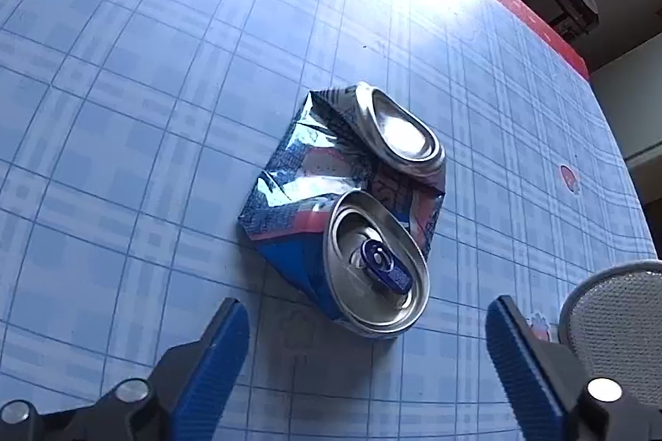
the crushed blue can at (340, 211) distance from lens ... 15cm
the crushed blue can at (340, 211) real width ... 8cm
